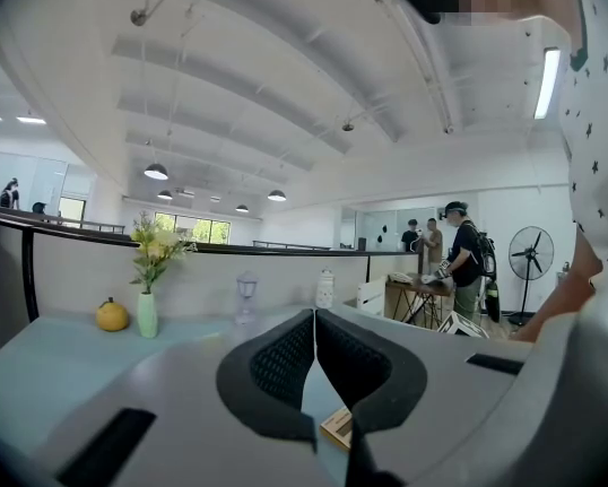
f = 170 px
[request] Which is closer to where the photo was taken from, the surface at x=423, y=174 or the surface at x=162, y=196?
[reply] surface at x=423, y=174
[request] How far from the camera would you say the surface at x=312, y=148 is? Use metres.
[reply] 4.08
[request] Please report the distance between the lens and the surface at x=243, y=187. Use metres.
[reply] 5.50
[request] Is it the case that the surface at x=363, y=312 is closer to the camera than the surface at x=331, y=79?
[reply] Yep.
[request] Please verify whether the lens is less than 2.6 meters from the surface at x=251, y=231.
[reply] Nope.
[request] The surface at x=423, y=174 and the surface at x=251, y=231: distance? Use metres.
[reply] 5.01
